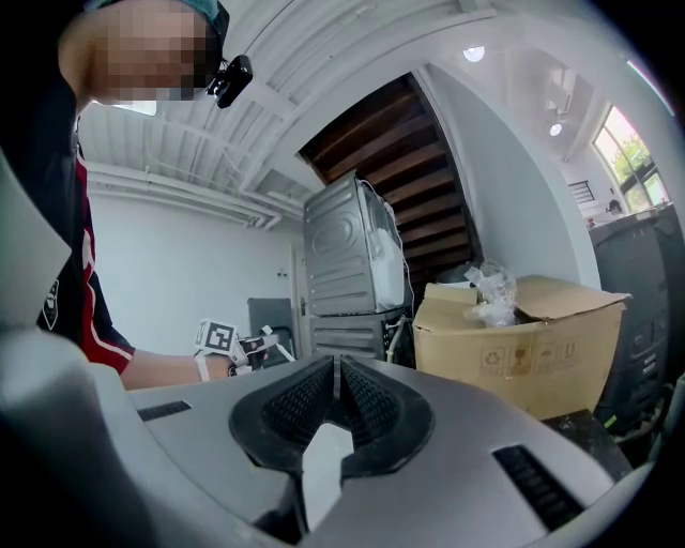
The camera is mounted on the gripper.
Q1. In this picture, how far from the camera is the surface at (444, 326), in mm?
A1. about 356 millimetres

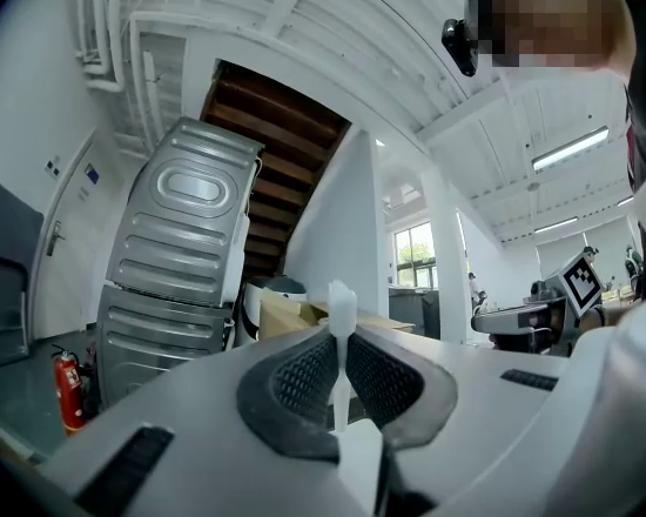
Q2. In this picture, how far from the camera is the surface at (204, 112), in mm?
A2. about 1024 millimetres

